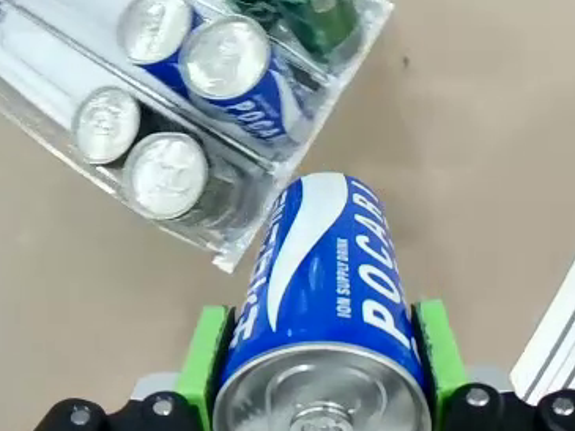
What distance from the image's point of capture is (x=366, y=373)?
0.114m

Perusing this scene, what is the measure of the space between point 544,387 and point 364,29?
1.229 ft

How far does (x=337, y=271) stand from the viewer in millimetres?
140

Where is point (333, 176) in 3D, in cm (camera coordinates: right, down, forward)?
(1.6, -1.4, 20.3)

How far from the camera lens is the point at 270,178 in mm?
426

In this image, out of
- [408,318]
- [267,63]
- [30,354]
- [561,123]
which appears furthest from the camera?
[30,354]

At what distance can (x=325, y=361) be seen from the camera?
0.114 meters

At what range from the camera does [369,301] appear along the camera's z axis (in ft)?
0.427

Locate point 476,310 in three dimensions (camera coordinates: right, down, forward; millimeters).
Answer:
(137, 72, 397)

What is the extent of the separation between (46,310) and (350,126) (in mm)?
316

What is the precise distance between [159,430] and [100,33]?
0.468 metres

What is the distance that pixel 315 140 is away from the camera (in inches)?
17.26

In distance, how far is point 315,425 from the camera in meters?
0.119

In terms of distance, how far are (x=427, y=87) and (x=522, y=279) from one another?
0.536 ft

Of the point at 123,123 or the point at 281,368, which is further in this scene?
the point at 123,123

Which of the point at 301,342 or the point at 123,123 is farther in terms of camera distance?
the point at 123,123

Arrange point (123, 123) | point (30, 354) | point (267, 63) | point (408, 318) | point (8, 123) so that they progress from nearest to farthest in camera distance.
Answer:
point (408, 318)
point (267, 63)
point (123, 123)
point (30, 354)
point (8, 123)

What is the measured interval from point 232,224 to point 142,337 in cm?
13.7

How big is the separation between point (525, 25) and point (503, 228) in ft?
0.538

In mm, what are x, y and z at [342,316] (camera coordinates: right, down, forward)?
(12, 22, 121)

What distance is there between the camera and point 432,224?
0.411 meters

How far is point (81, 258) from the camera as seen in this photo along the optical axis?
18.87 inches

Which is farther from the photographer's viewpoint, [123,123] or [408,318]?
[123,123]
